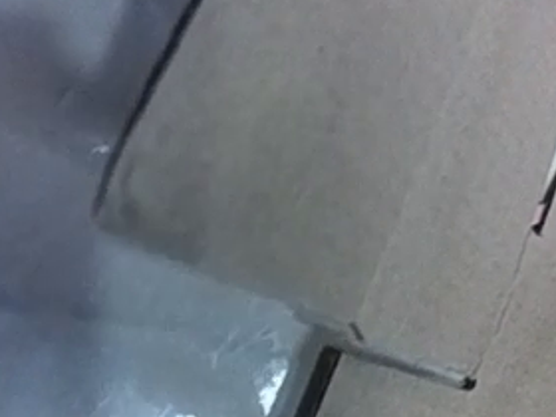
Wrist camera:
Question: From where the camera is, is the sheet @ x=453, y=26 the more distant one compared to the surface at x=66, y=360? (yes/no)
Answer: yes

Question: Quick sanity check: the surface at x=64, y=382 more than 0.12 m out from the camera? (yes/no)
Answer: no

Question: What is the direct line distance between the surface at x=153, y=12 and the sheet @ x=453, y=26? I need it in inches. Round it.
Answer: Just about 2 in.

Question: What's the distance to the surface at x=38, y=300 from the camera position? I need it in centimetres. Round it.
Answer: About 8 cm from the camera.

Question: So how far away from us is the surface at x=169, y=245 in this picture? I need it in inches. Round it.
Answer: The surface at x=169, y=245 sits about 4 in away.

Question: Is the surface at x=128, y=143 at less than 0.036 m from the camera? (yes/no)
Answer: no

